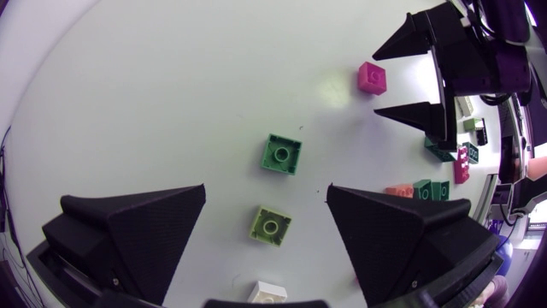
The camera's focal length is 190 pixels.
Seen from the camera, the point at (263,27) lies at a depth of 8.7 in.
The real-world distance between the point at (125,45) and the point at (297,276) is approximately 14.8 in.
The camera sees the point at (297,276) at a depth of 6.9 in.
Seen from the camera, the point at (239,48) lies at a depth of 8.4 in.
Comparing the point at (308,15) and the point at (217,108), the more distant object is the point at (308,15).
